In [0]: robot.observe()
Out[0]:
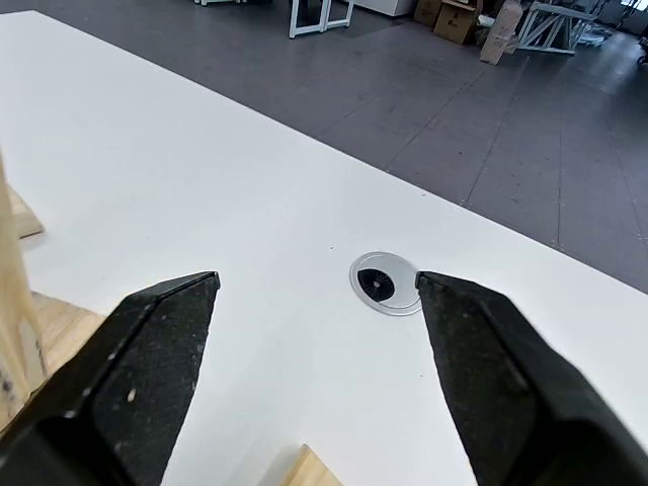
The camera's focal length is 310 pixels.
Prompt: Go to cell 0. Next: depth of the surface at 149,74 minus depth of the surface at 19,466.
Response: The surface at 149,74 sits 342 millimetres further back.

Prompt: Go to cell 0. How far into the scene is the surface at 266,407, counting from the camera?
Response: Around 159 millimetres.

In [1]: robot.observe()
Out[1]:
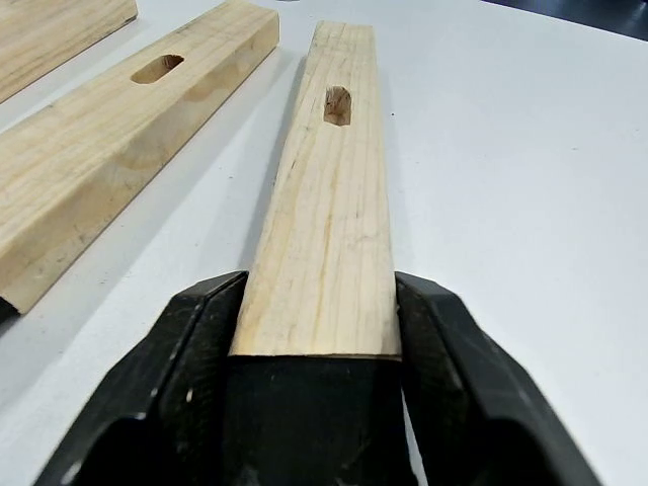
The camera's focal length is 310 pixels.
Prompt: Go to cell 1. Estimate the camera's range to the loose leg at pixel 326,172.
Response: About 107 millimetres from the camera.

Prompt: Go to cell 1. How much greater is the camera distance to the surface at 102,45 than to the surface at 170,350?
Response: My estimate is 125 millimetres.

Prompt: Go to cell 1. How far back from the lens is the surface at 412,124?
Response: That's 167 millimetres.

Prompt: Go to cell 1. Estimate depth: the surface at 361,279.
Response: The surface at 361,279 sits about 84 millimetres away.

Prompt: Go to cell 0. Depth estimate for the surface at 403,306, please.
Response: 216 millimetres.

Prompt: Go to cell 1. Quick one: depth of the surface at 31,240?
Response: Its depth is about 85 millimetres.

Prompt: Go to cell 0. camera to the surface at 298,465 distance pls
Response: Depth: 138 millimetres.

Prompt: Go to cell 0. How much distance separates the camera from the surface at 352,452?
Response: Close to 153 millimetres.

